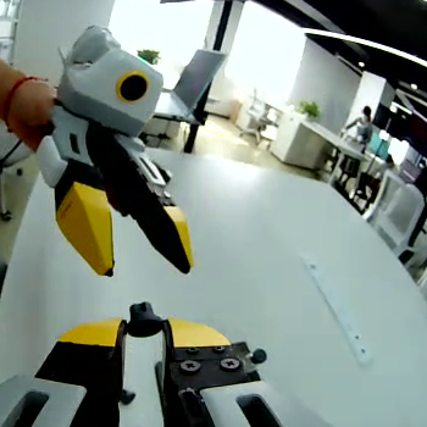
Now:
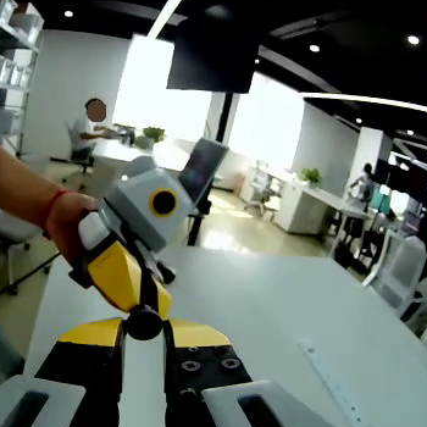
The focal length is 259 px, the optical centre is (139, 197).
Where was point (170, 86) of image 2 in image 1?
[164, 0]
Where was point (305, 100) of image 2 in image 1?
[307, 36]
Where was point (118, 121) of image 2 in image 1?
hidden
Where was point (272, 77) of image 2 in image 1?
[273, 9]
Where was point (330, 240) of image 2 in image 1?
[325, 176]
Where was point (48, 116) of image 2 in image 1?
[38, 45]
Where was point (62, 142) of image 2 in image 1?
[55, 70]
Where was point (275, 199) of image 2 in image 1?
[271, 129]
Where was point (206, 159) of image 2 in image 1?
[201, 67]
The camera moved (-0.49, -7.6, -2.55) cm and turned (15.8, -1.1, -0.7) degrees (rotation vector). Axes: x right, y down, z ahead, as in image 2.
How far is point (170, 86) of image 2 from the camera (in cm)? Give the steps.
Match in image 1: (164, 0)
Lens distortion: too large to triangulate
Depth by eye ≈ 109.7 cm
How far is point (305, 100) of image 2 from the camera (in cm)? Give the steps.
Match in image 1: (307, 36)
Lens distortion: too large to triangulate
Depth by eye ≈ 453.1 cm
